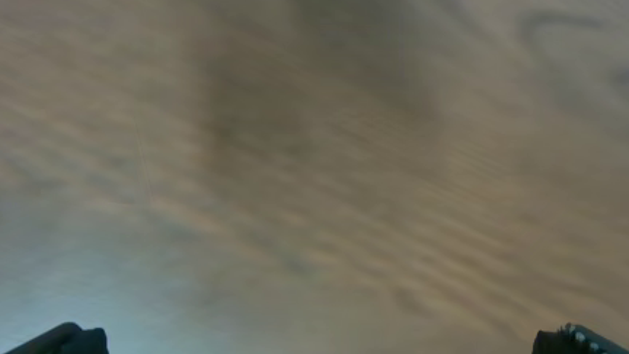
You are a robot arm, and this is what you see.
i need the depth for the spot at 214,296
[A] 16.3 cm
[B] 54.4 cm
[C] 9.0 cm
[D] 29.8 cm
D

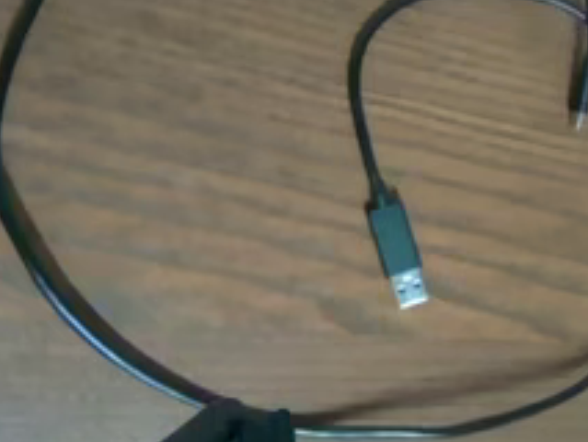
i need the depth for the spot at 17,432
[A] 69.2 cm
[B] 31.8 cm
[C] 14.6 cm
B

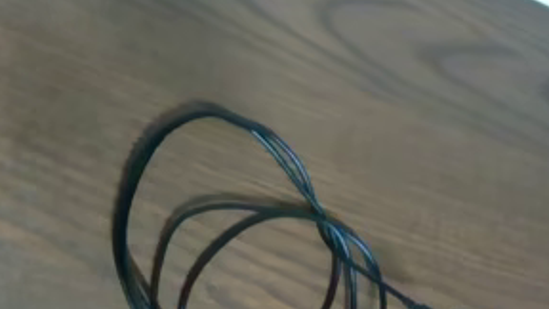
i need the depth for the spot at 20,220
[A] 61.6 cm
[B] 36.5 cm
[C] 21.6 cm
B

